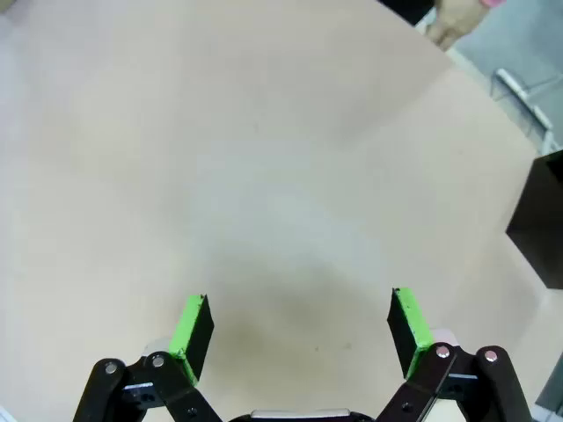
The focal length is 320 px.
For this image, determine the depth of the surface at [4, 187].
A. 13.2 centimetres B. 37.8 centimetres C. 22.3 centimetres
C
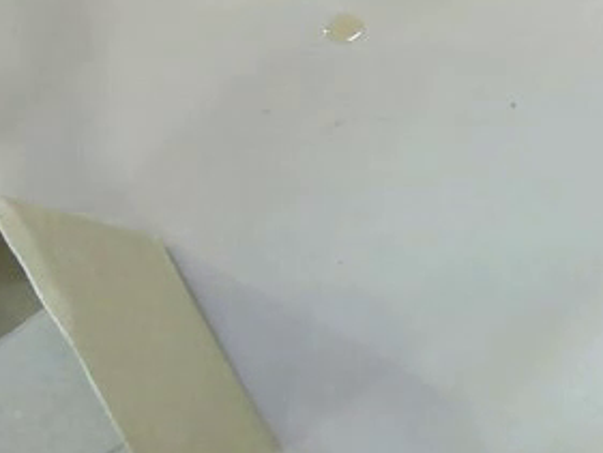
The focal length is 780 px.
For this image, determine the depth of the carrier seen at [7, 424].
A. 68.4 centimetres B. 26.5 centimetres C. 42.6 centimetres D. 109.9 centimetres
B
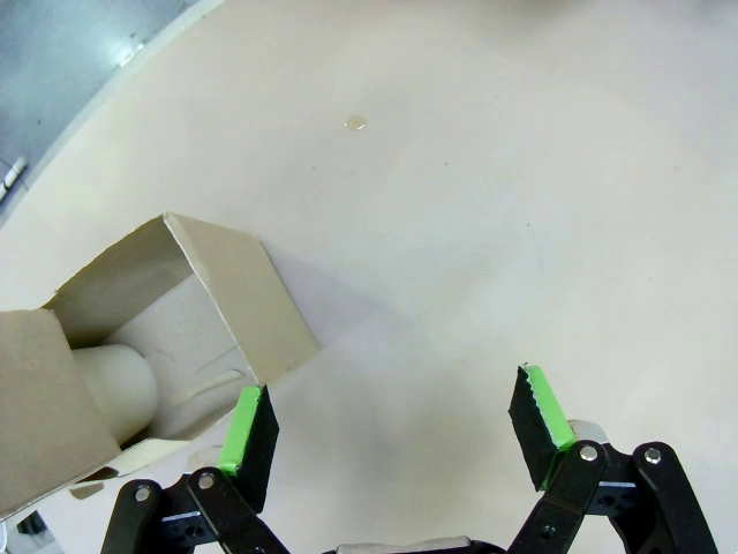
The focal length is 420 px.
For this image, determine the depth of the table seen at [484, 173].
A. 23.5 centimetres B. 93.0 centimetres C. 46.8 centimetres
A
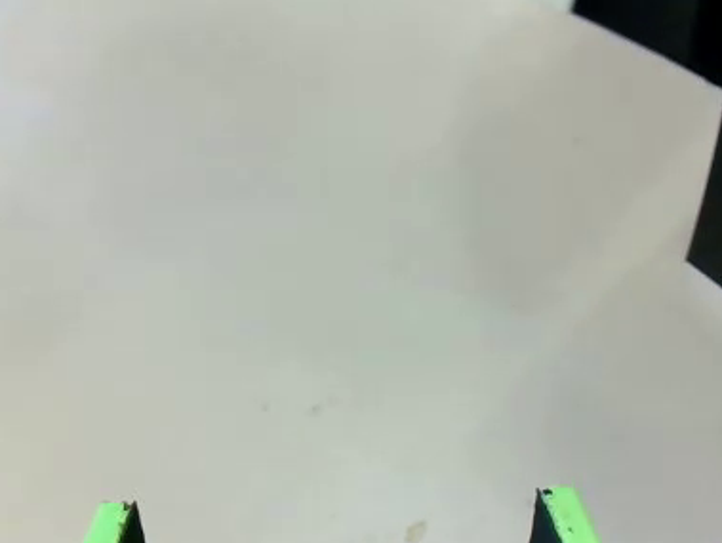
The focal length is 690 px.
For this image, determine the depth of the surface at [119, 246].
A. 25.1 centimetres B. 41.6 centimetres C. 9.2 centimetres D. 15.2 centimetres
B
